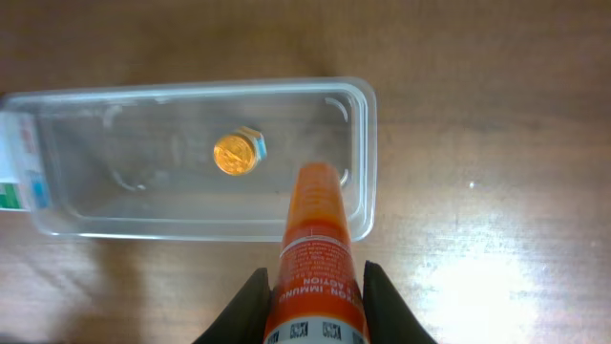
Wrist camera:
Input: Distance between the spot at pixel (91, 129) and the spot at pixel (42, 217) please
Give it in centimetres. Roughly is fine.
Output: 11 centimetres
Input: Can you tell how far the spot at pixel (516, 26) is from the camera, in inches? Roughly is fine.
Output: 12 inches
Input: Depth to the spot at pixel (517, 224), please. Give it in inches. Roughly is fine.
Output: 14 inches
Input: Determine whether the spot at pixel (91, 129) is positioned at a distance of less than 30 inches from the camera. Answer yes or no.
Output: yes
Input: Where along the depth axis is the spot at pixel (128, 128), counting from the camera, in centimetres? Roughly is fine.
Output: 36 centimetres
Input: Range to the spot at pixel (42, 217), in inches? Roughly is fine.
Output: 13 inches
